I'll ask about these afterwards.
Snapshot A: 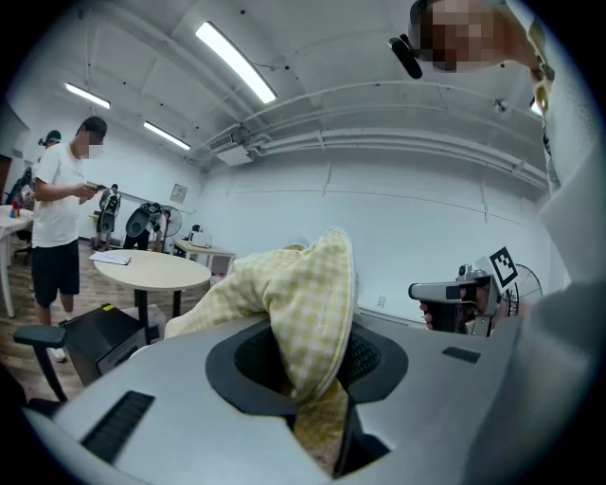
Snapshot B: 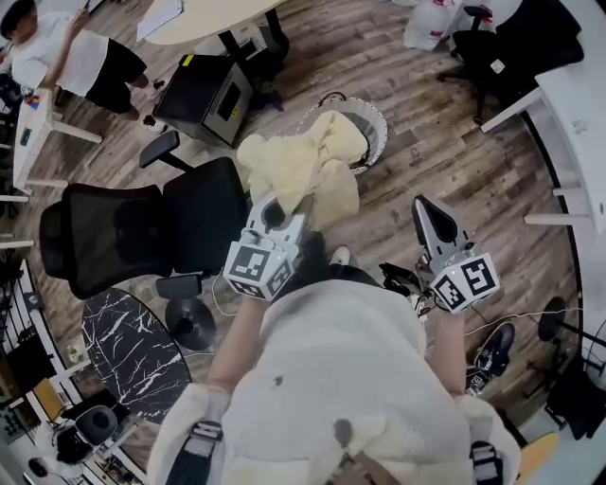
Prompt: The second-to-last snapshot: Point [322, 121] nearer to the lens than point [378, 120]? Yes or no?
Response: no

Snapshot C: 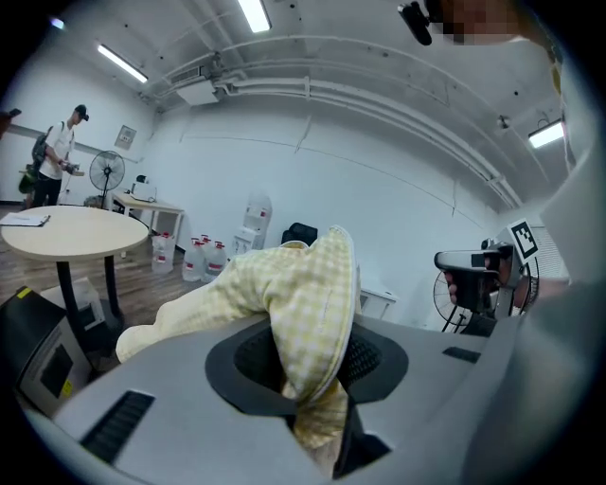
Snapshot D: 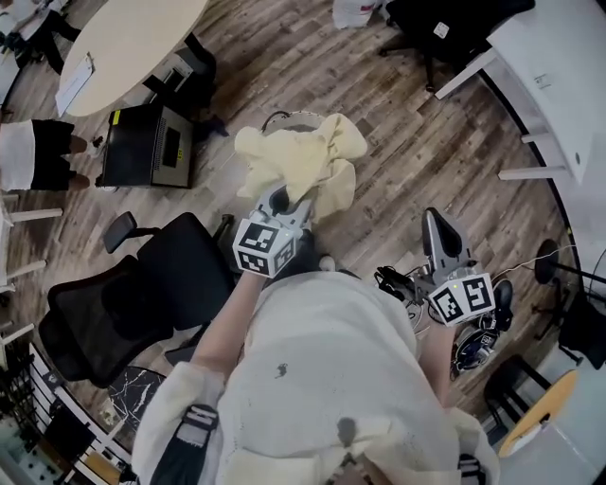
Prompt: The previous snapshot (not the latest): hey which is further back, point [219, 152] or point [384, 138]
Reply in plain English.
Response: Between point [219, 152] and point [384, 138], the one lying at greater depth is point [219, 152].

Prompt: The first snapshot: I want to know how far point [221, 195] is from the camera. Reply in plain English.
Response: The depth of point [221, 195] is 4.13m.

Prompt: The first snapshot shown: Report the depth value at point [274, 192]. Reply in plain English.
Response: Relative to the camera, point [274, 192] sits at a depth of 3.12m.

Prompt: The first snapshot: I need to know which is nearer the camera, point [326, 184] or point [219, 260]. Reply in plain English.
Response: Out of point [326, 184] and point [219, 260], closest to the camera is point [326, 184].

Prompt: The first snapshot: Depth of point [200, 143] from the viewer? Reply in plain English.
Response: The photo places point [200, 143] at a depth of 3.44m.

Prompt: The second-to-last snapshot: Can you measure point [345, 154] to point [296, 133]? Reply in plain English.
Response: The vector from point [345, 154] to point [296, 133] has a length of 0.91m.

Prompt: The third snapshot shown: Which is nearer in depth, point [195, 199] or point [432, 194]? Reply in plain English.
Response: In the depth comparison of point [195, 199] and point [432, 194], the closer one is point [432, 194].

